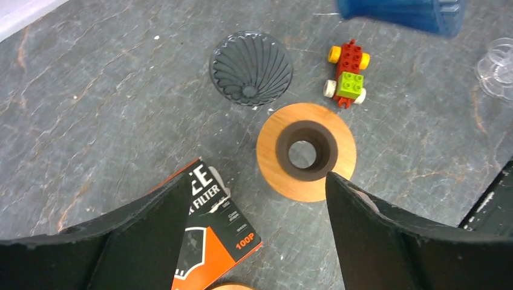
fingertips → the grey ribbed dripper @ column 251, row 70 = 281 millimeters
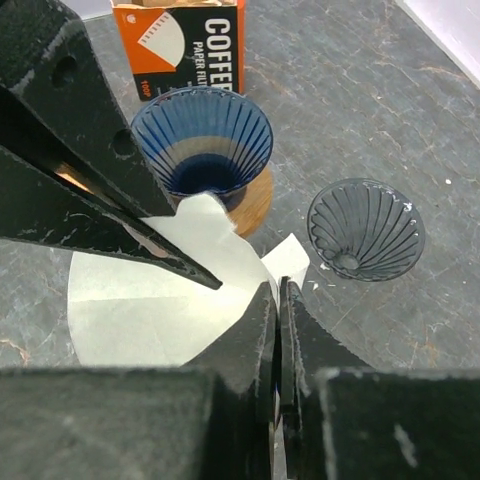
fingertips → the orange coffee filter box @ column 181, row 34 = 435 millimeters
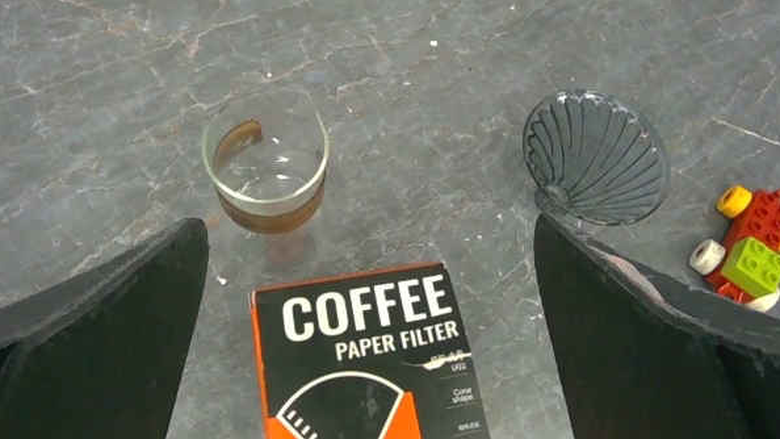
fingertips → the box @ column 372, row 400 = 232 millimeters
